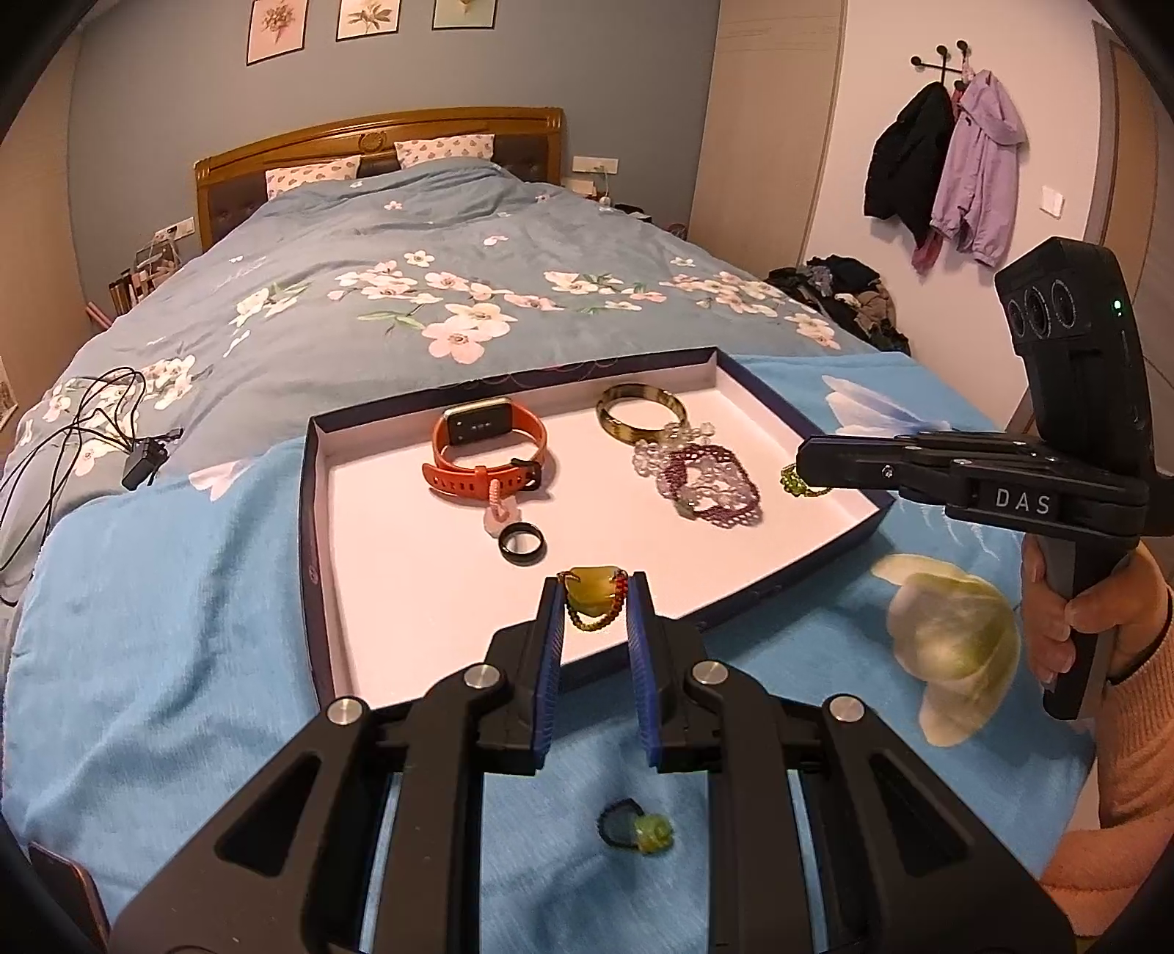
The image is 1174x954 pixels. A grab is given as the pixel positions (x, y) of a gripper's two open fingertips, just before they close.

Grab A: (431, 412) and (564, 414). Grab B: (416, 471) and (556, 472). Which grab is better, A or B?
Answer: B

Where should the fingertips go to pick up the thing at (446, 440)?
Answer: [[408, 466], [564, 454]]

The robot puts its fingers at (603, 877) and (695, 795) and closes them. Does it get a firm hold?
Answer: No

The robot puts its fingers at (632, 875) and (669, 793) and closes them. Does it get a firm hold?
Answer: No

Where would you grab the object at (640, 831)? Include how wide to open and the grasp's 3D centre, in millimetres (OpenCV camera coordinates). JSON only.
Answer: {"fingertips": [[601, 838], [699, 828]], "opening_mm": 35, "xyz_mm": [21, 126, 119]}

